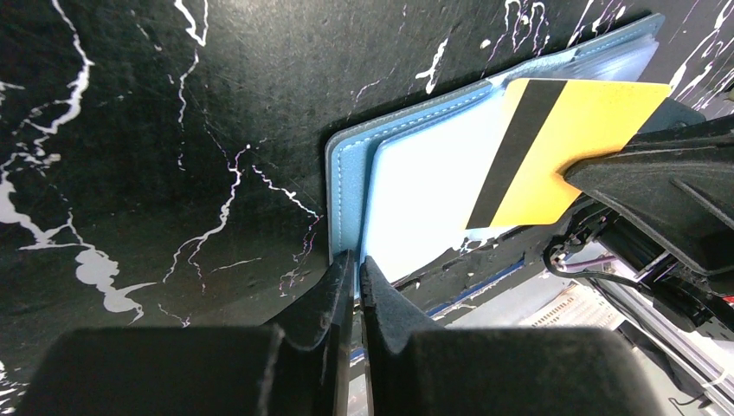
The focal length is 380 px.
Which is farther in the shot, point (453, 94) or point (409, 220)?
point (409, 220)

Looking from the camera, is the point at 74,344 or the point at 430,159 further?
the point at 430,159

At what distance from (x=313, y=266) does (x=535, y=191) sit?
0.11 m

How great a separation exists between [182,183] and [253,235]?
1.23 inches

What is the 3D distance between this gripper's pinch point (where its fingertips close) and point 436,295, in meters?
0.15

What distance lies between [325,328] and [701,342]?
821 mm

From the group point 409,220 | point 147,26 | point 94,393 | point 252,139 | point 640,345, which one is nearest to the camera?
point 94,393

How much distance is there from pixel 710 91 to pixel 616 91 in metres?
0.27

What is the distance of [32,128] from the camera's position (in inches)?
2.46

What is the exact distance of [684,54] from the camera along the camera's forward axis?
20.5 centimetres

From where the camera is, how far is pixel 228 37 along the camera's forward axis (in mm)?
70

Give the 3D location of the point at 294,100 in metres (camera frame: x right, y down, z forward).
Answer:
(-0.015, -0.026, 0.088)

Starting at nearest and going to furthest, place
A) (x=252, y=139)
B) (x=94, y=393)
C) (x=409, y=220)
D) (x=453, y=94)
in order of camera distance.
(x=94, y=393)
(x=252, y=139)
(x=453, y=94)
(x=409, y=220)

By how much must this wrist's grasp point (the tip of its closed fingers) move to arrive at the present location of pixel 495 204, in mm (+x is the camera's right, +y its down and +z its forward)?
(66, -21, 26)

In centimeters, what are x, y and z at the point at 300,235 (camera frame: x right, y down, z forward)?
(-2.0, 0.8, 12.7)

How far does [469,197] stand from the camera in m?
0.16

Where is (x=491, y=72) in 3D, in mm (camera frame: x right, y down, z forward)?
(43, -45, 121)

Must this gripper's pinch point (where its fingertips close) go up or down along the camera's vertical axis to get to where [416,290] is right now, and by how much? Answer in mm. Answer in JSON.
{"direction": "down", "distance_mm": 34}

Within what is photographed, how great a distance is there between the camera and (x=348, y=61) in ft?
0.29

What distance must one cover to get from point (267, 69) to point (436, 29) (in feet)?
0.15

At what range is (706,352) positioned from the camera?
2.016 ft

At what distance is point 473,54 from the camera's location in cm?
11.0

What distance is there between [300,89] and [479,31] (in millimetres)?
56

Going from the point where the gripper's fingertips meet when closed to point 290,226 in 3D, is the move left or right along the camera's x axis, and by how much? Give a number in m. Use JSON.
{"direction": "left", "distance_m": 0.020}

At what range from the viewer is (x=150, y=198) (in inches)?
3.32

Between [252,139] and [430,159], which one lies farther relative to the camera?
[430,159]

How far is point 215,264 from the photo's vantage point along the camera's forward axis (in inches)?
4.45
